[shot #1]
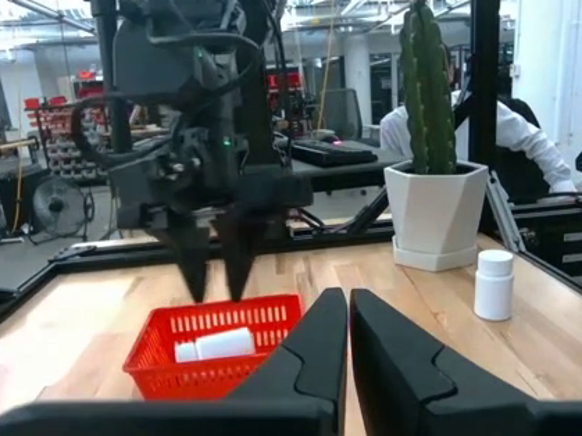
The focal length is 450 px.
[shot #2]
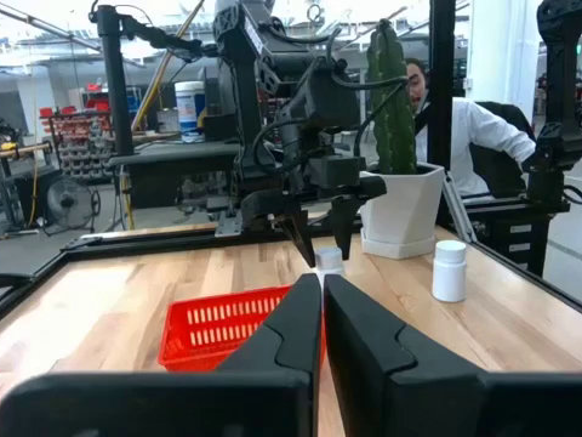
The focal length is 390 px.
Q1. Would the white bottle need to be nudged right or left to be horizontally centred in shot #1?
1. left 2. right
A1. 1. left

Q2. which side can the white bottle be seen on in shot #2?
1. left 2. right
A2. 2. right

